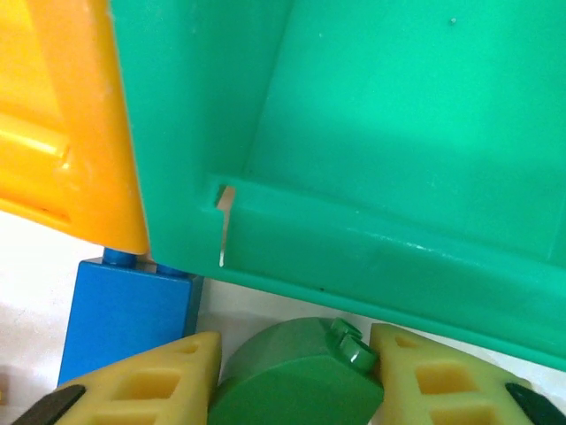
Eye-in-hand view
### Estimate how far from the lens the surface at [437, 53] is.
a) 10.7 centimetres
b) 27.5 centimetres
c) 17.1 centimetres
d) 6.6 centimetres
a

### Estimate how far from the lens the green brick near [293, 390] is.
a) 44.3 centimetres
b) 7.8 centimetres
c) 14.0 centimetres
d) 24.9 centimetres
b

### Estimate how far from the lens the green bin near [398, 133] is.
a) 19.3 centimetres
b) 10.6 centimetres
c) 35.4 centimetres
b

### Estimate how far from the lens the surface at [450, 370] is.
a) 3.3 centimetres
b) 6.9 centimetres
b

